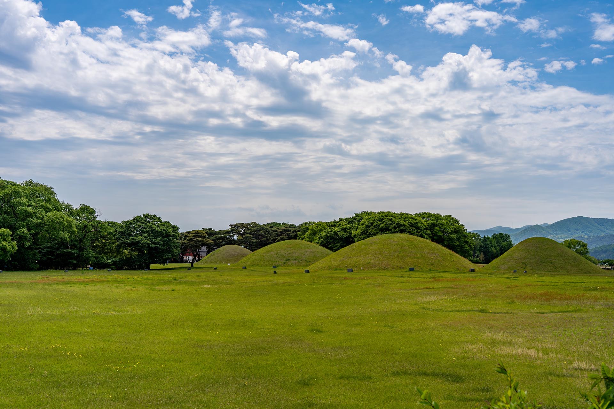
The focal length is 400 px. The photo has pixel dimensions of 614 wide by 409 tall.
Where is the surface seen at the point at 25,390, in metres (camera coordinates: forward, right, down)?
(15.97, -11.26, 7.45)

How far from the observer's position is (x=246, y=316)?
34062mm

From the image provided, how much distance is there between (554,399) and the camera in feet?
49.3

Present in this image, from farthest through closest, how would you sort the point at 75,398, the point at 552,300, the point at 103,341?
the point at 552,300 > the point at 103,341 > the point at 75,398

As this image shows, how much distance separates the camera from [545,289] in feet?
167

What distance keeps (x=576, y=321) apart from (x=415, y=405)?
21.7m

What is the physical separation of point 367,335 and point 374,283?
39.3 m

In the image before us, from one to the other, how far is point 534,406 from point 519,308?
121ft

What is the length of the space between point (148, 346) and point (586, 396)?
22.9 m

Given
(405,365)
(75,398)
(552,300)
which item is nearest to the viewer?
(75,398)

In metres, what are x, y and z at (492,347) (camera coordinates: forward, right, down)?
(22.77, 10.55, 8.15)

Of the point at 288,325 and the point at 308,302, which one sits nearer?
the point at 288,325

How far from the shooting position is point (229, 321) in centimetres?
3169

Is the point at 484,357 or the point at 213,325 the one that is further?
the point at 213,325

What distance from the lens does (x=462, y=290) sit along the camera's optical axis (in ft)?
171

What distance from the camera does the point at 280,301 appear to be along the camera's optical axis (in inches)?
1780

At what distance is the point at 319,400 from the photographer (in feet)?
50.8

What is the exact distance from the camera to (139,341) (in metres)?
24.4

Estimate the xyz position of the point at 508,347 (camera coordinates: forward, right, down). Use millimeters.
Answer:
(22469, 11350, 8061)

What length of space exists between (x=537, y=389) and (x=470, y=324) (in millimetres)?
14278

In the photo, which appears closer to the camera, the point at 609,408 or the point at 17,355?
the point at 609,408

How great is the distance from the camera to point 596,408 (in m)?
4.31

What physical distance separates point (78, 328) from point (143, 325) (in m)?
4.17
